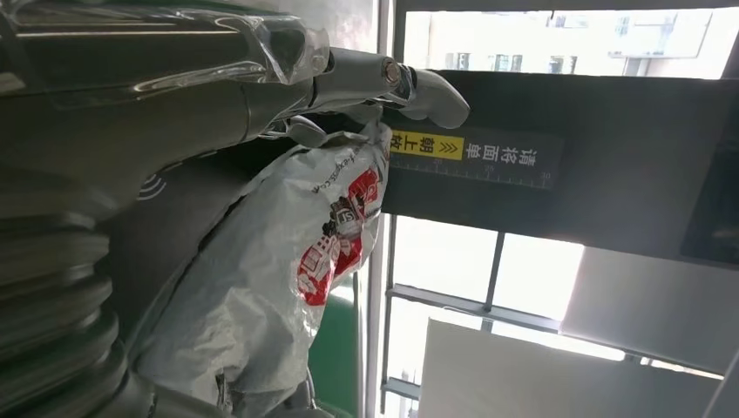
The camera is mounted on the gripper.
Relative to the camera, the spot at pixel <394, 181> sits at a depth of 39.0 cm.
